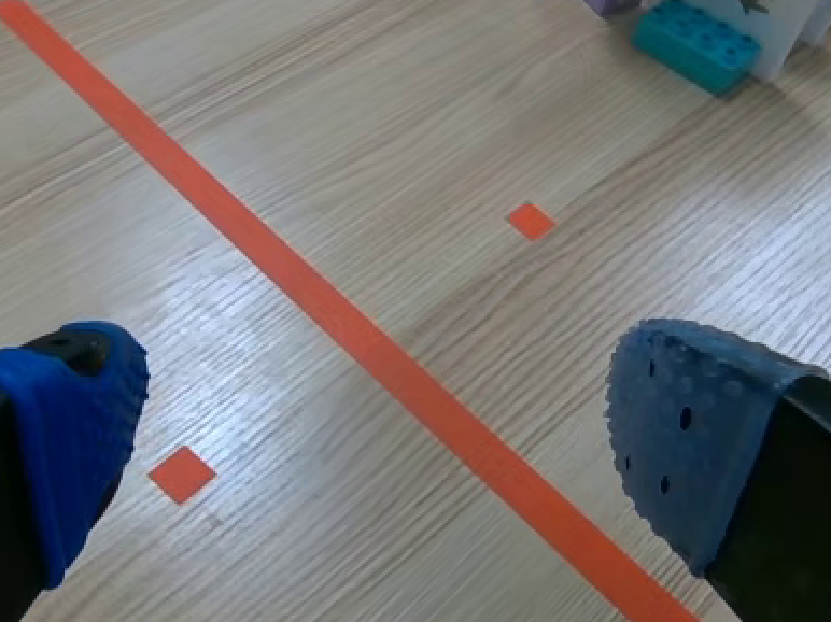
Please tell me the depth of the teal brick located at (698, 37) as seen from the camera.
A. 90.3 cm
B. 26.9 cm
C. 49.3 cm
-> C
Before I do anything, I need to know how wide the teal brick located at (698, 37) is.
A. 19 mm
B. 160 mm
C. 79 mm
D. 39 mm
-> D
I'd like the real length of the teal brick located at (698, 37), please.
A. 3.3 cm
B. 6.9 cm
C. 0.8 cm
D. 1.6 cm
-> B
